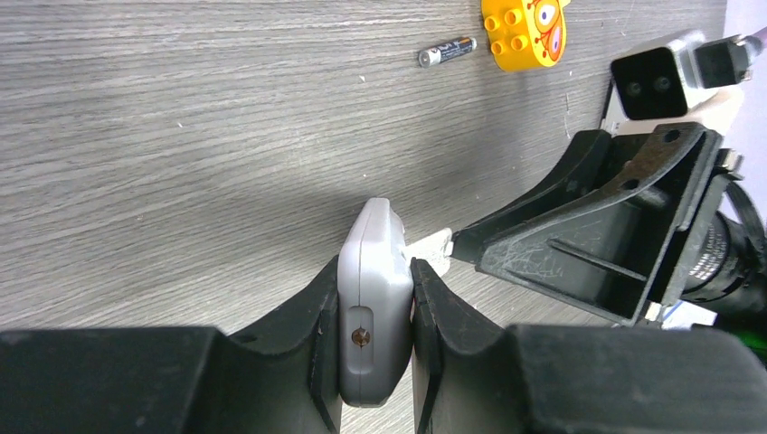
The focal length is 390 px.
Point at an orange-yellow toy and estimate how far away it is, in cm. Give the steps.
Location: (525, 27)
Edges: (488, 35), (565, 35)
Size in the image = 565 - 488 = 77 px
Actual size ≈ 5.1 cm
Depth = focal length * actual size / size in the image = 390 * 5.1 / 77 = 25.8 cm
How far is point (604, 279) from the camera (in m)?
0.192
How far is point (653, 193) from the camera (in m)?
0.182
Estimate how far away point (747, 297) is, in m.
0.220
